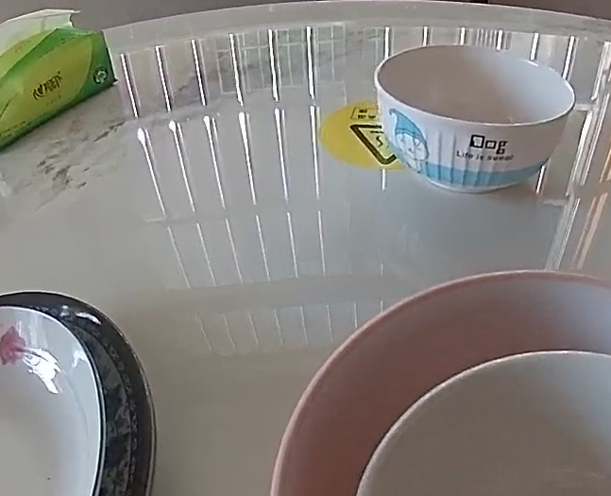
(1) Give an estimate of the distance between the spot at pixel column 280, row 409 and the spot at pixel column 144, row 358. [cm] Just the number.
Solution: 7.6
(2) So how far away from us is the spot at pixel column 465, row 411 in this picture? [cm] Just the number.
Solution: 14.7
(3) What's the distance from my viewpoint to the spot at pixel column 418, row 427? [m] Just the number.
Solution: 0.141
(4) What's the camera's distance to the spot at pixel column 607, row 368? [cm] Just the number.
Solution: 14.4
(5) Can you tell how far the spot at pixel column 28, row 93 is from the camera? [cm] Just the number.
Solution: 45.5
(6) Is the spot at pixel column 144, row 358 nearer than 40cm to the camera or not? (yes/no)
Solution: Yes.
